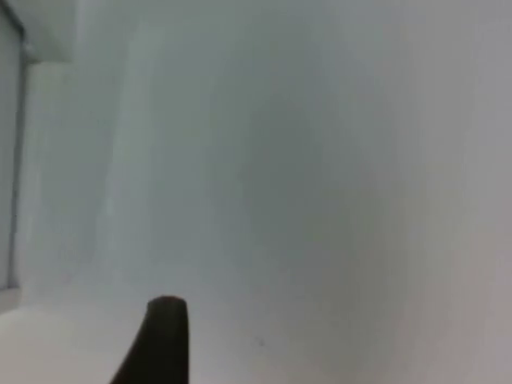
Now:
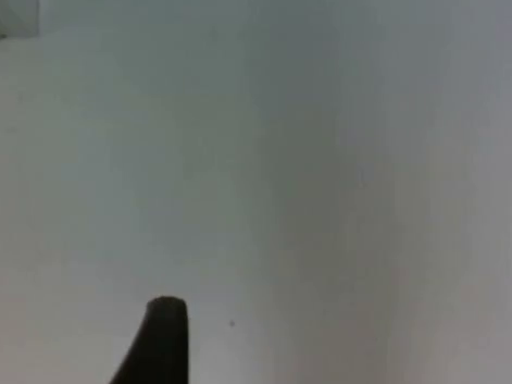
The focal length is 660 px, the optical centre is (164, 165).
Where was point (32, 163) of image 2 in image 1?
[63, 187]
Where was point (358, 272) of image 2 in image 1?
[394, 294]
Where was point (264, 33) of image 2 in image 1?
[293, 56]
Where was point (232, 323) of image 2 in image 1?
[269, 346]
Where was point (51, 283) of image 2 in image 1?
[85, 308]
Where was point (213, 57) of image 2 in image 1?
[242, 80]
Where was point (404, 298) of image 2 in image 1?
[441, 319]
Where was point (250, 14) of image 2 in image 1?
[278, 38]
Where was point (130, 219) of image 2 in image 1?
[164, 242]
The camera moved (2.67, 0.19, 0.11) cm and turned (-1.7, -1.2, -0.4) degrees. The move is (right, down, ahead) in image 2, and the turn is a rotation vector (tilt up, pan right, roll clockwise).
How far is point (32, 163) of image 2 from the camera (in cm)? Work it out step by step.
In image 1: (63, 187)
Lens distortion: small
Without the rotation = (63, 187) rotated by (1.7, 1.2, 0.4) degrees = (77, 167)
Shift in x = 77 − 32 = 45 px
Pixels from centre = 77 − 164 = -87 px
Depth = (focal length × move right − pixels from centre × move ahead) ÷ shift = (660 × 2.67 − (-87) × 0.11) ÷ 45 = (1762.2 − (-9.57)) ÷ 45 = 1771.77 ÷ 45 = 39.4 cm
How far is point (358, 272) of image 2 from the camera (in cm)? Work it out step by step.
In image 1: (394, 294)
Lens distortion: small
Without the rotation = (394, 294) rotated by (1.7, 1.2, 0.4) degrees = (407, 276)
Shift in x = 407 − 358 = 49 px
Pixels from centre = 407 − 164 = 243 px
Depth = (focal length × move right − pixels from centre × move ahead) ÷ shift = (660 × 2.67 − 243 × 0.11) ÷ 49 = (1762.2 − 26.73) ÷ 49 = 1735.47 ÷ 49 = 35.4 cm
